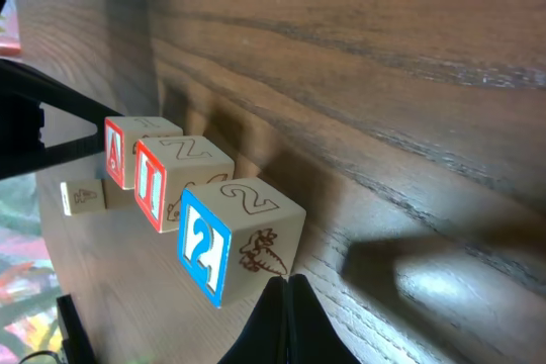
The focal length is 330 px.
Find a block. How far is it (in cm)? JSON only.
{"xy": [242, 220], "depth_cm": 9.6}
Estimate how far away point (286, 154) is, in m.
0.11
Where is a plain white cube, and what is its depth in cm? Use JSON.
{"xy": [82, 192], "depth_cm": 29.4}
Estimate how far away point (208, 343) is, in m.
0.18
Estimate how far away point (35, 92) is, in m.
0.17
